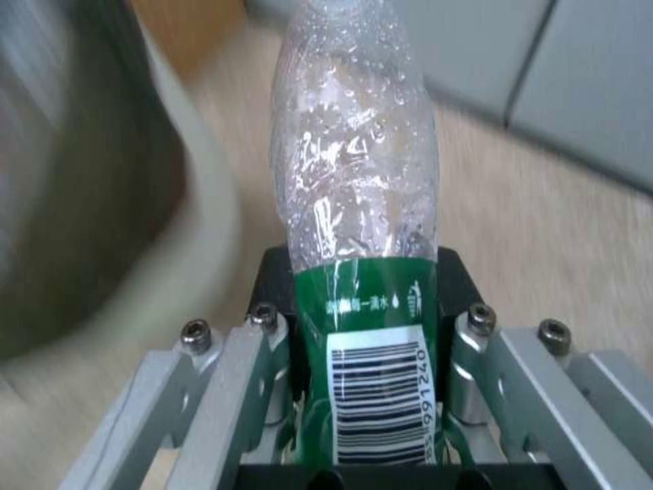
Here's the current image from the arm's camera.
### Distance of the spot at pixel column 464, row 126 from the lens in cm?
56.9 cm.

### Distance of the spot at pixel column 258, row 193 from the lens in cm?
59.2 cm.

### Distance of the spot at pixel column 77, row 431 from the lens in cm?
46.2 cm.

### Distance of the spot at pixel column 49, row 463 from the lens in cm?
44.8 cm.

